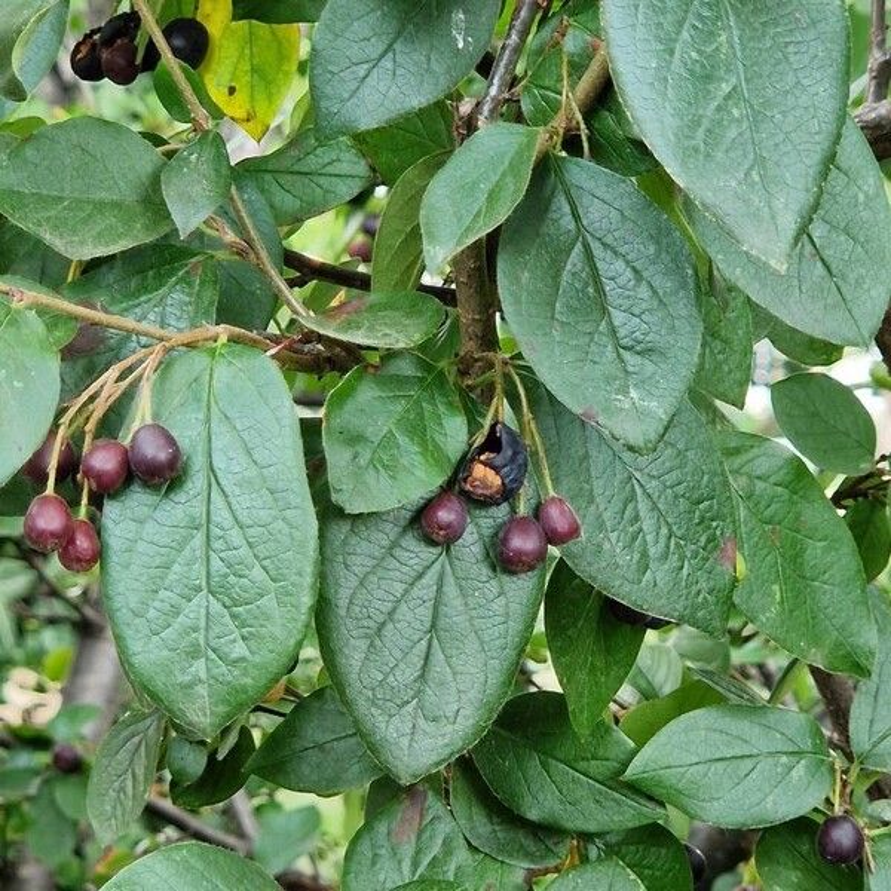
How far is the ripe black berry near 495,467 from where the picture was taken?
A) 0.31 meters B) 0.88 meters C) 0.52 meters
A) 0.31 meters

How far apart, point to point, are the glossy green leaf near 216,544 and the ripe black berry near 495,467?
A) 0.05 meters B) 0.08 meters
A) 0.05 meters

Does the point at 475,467 lie farther from the camera than the point at 753,455?
A) Yes B) No
B) No

Length of the straight line joining the berry cluster near 498,489 and the point at 238,508? (Unit: m) Round it.
0.04 meters

What's the depth of the berry cluster near 498,489 in this frame?
A) 0.17 meters B) 0.09 meters C) 0.31 meters
C) 0.31 meters

What's the distance from my viewpoint to the glossy green leaf near 216,544?
A) 0.13 meters B) 0.62 meters C) 0.29 meters
C) 0.29 meters

i need the depth for the point at 238,508
A) 0.14 meters B) 1.25 meters C) 0.60 meters D) 0.29 meters
D) 0.29 meters

